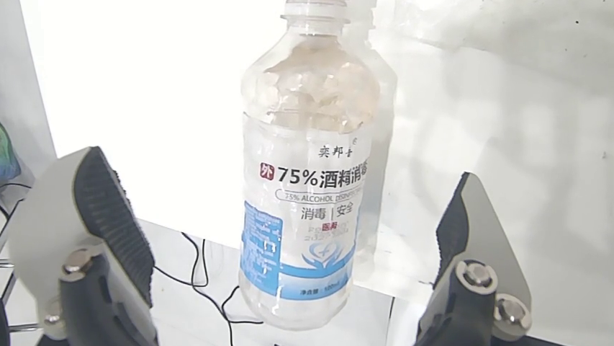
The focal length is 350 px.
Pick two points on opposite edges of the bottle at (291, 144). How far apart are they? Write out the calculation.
Actual span ≈ 5.9 cm
Edge pixels: (244, 139), (369, 154)
Apparent span = √((369 - 244)² + (154 - 139)²) = 126 px
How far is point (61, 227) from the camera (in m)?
0.09
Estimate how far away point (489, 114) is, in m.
0.16
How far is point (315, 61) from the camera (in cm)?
15.3
